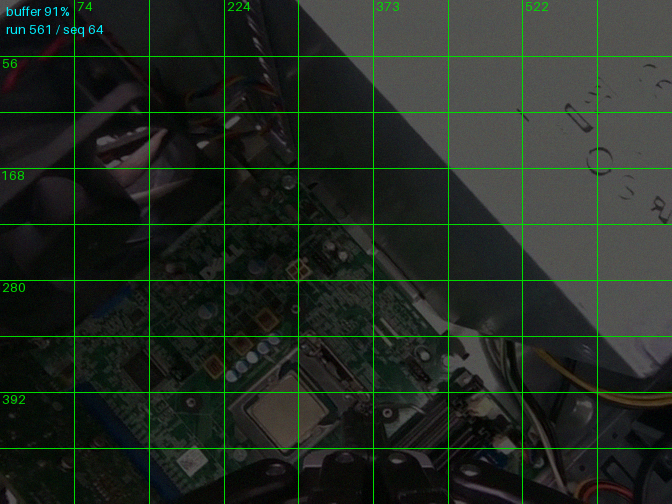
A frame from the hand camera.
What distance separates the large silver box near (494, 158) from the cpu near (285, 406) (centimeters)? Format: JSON {"result_cm": 17.4}
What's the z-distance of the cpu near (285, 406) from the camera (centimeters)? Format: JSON {"result_cm": 21.9}
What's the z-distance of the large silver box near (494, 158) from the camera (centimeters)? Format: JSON {"result_cm": 9.2}
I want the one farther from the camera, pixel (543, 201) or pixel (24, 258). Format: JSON {"result": "pixel (24, 258)"}
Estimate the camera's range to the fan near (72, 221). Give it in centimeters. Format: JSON {"result_cm": 11.7}
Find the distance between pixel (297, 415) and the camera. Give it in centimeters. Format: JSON {"result_cm": 22.0}
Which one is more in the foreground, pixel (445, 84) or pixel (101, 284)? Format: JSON {"result": "pixel (445, 84)"}
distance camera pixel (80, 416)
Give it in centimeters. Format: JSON {"result_cm": 20.2}
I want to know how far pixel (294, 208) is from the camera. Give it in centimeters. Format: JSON {"result_cm": 23.4}
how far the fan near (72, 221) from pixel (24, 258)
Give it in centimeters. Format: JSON {"result_cm": 1.8}
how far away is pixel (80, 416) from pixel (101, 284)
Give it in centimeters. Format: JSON {"result_cm": 8.0}
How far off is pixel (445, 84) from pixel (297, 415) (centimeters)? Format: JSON {"result_cm": 18.2}
